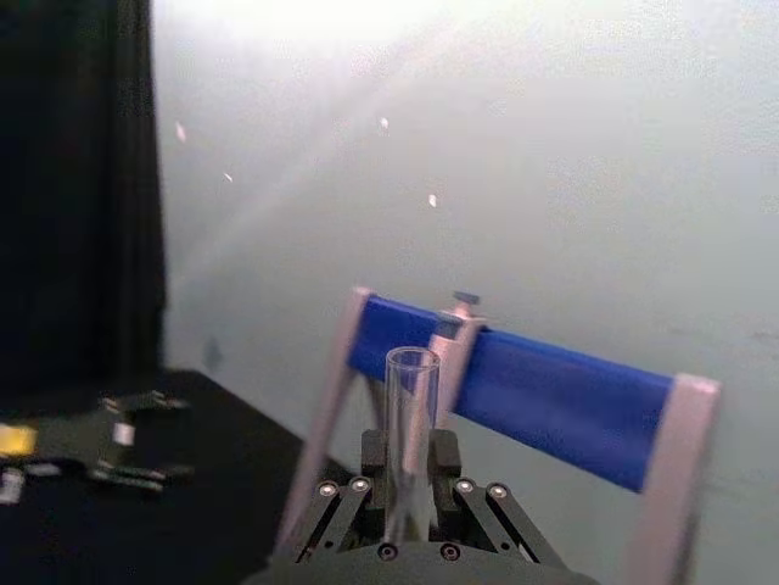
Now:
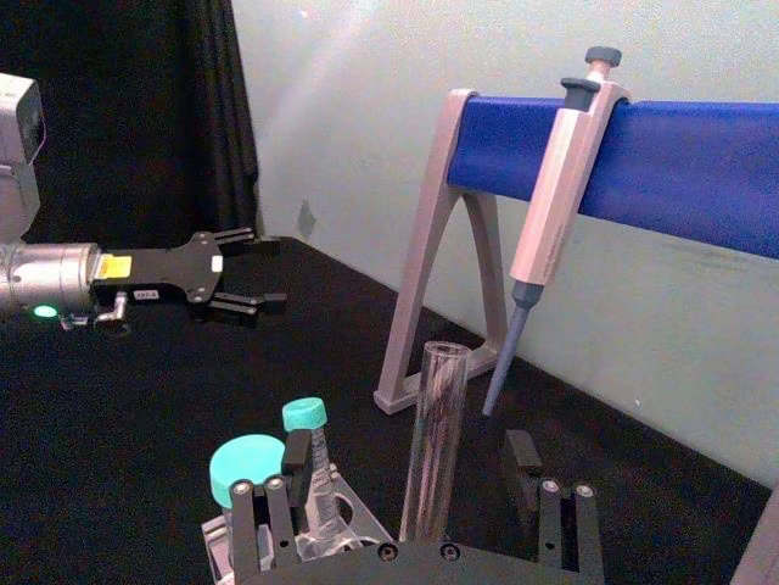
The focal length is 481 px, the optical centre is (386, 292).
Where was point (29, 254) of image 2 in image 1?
out of view
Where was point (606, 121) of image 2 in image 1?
[471, 345]
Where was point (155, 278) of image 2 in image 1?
[55, 452]
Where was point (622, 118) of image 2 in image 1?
[483, 342]
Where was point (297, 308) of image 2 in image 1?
[197, 459]
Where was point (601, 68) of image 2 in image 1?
[465, 306]
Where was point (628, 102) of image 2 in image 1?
[487, 331]
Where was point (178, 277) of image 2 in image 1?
[79, 450]
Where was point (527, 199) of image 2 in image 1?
[413, 392]
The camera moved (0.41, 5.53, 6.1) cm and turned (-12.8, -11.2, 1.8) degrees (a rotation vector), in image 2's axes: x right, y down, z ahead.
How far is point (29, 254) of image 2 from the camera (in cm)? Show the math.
In image 1: out of view, so can't triangulate
Depth ≈ 36.2 cm
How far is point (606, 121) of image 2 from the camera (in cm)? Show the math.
In image 1: (471, 345)
Lens distortion: small
Without the rotation = (471, 345) rotated by (12.8, 11.2, -1.8) degrees = (573, 232)
Parallax in y = 232 − 121 = 111 px
Pixels from centre = 232 − 292 = -60 px
Depth = (focal length × move down − pixels from centre × move ahead) / parallax = (481 × 5.53 − (-60) × 6.1) / 111 = (2659.93 − (-366)) / 111 = 3025.93 / 111 = 27.3 cm
